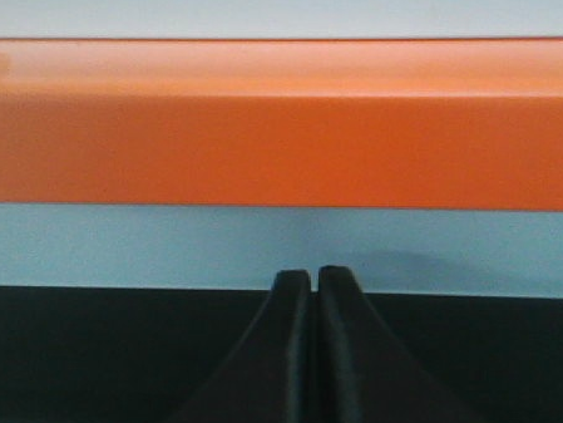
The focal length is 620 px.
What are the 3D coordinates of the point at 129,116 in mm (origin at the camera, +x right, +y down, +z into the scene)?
(-25, -16, 102)

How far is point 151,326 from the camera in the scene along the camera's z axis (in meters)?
0.167

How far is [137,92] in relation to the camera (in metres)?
0.100

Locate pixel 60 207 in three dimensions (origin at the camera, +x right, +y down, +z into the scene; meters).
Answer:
(-0.052, -0.001, 0.150)

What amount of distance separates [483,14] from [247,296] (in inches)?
3.56

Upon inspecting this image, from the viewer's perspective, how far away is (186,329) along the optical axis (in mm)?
166

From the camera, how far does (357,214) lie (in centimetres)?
14.3

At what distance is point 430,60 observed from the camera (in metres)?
0.102

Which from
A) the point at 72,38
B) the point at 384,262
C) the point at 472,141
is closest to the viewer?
the point at 472,141

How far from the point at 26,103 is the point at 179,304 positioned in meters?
0.076

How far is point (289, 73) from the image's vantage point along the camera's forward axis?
0.102 m

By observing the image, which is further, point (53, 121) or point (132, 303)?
point (132, 303)

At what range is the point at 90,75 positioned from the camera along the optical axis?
105 millimetres

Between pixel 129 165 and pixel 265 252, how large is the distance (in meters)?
0.052

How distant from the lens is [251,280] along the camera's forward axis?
15.7cm

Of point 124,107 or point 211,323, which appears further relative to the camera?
point 211,323

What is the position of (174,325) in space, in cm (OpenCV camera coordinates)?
(-2.7, 2.9, 16.6)

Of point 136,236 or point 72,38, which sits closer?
point 72,38

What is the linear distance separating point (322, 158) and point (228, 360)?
0.035m

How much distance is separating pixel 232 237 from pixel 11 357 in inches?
2.88

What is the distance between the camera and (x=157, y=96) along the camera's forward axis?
9.9 cm

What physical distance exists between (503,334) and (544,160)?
0.230 ft

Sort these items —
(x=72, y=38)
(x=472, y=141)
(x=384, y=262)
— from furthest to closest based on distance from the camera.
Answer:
1. (x=384, y=262)
2. (x=72, y=38)
3. (x=472, y=141)
